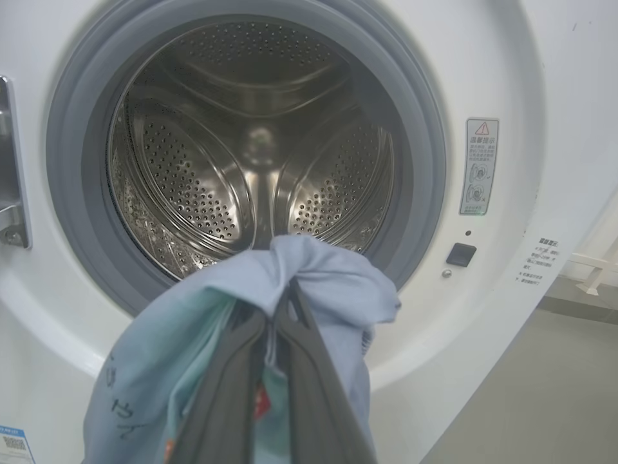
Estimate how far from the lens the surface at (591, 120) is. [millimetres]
237
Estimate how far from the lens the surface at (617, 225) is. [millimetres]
1227
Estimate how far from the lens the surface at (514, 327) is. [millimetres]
325
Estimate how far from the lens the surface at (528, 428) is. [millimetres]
714
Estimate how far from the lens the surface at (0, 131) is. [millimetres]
195
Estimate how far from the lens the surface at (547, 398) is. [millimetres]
817
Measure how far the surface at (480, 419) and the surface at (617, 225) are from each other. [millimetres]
1042
